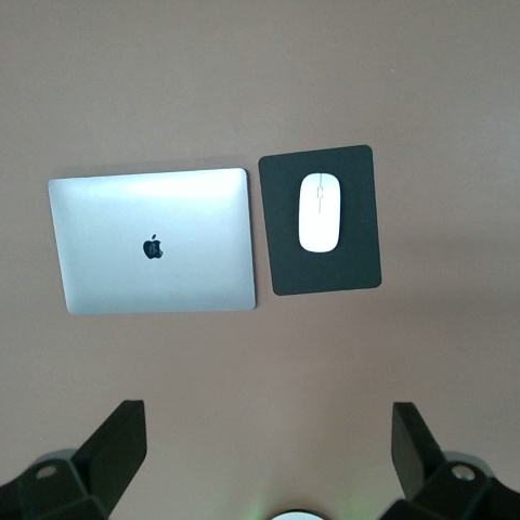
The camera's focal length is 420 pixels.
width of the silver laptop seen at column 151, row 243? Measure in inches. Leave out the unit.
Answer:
8.2
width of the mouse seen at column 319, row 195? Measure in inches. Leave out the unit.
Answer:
2.2
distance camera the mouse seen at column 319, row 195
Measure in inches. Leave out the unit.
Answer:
23.3
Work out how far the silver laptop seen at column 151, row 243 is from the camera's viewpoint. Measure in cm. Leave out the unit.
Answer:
63.3
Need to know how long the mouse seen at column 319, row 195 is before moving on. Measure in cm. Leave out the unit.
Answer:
11.2
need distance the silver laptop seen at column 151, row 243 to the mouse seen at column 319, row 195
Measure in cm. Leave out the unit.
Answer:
26.2
